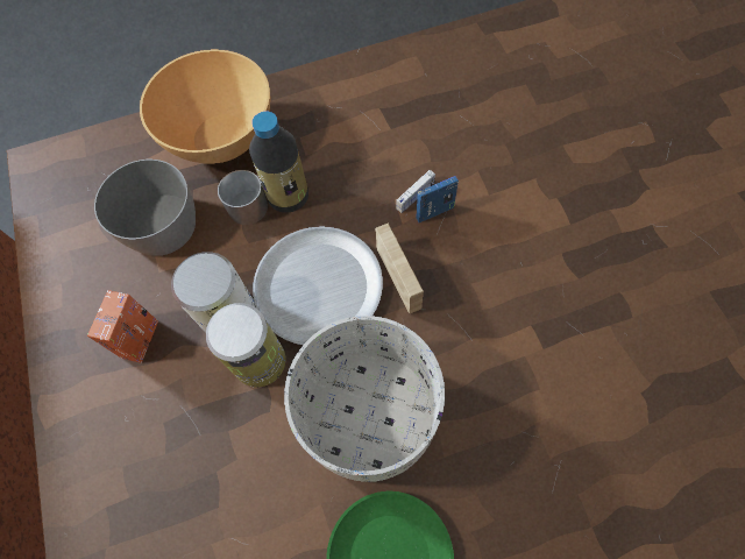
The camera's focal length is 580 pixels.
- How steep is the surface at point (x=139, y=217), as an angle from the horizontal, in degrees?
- 1 degree
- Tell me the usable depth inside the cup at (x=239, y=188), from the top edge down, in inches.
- 1.9 inches
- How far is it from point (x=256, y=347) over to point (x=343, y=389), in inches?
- 5.7 inches
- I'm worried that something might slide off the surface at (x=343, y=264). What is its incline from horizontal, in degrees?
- 0 degrees
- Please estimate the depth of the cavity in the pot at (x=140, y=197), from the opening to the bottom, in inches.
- 2.7 inches
